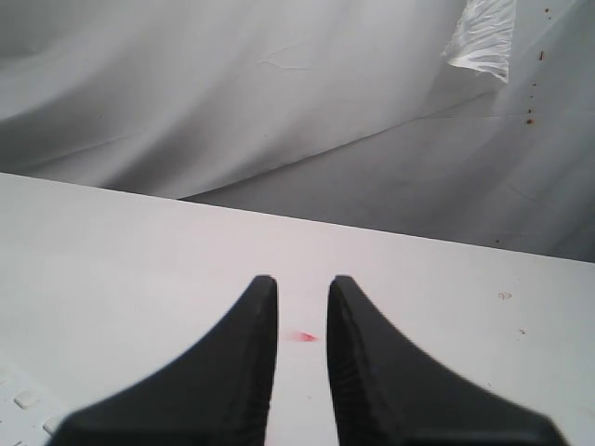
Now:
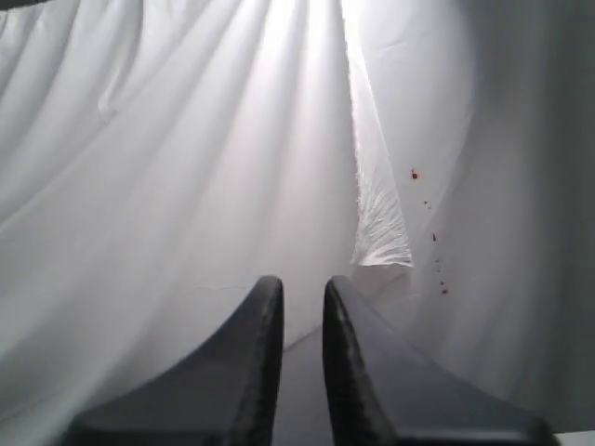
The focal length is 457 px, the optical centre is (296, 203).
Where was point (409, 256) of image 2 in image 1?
[506, 70]
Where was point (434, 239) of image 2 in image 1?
[541, 57]
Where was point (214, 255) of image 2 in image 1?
[288, 28]
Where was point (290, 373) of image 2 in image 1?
[339, 171]
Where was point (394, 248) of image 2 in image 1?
[493, 55]
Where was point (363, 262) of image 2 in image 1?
[453, 61]
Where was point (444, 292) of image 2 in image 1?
[529, 122]
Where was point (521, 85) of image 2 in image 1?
out of view
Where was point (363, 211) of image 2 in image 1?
[471, 2]
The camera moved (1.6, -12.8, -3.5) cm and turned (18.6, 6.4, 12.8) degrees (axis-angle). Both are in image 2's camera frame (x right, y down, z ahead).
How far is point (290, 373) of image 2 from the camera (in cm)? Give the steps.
Same point in image 1: (339, 171)
Lens distortion: small
Corrected for the turn = (339, 171) rotated by (-18.6, -6.4, -12.8) degrees = (297, 317)
Disparity in y = 317 - 373 = -56 px
Pixels from centre = 317 - 203 = 114 px
Depth = (focal length * move down - pixels from centre * move ahead) / disparity = (457 * (-12.8) - 114 * (-3.5)) / (-56) = (-5849.6 - (-399)) / (-56) = -5450.6 / (-56) = 97.3 cm
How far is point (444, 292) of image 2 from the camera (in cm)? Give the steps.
Same point in image 1: (529, 122)
Lens distortion: small
Corrected for the turn = (529, 122) rotated by (-18.6, -6.4, -12.8) degrees = (458, 230)
Disparity in y = 230 - 292 = -62 px
Pixels from centre = 230 - 203 = 27 px
Depth = (focal length * move down - pixels from centre * move ahead) / disparity = (457 * (-12.8) - 27 * (-3.5)) / (-62) = (-5849.6 - (-94.5)) / (-62) = -5755.1 / (-62) = 92.8 cm
